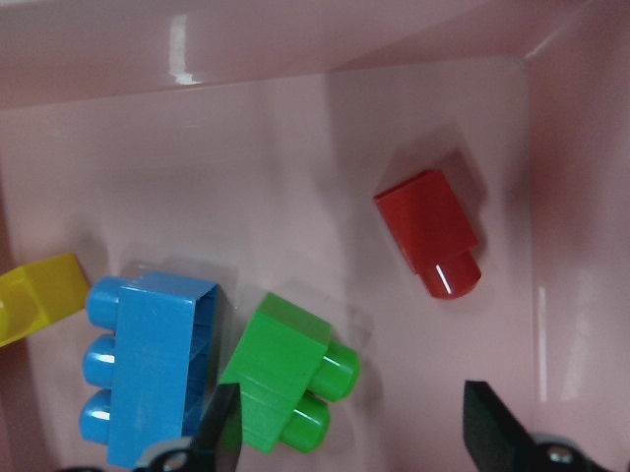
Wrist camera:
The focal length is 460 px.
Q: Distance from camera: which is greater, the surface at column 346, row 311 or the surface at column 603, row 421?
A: the surface at column 346, row 311
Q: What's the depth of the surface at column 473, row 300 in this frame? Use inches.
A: 9 in
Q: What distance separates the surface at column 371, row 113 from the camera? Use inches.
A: 9 in
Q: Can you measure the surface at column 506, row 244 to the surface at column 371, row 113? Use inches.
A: 4 in
